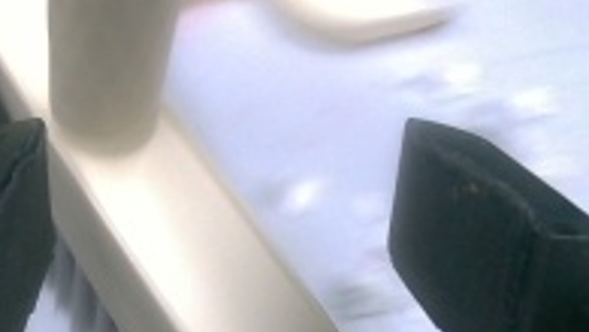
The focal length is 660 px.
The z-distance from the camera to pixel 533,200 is 83 mm.
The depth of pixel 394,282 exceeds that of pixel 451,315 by 198 mm.
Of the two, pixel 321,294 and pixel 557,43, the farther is pixel 557,43.
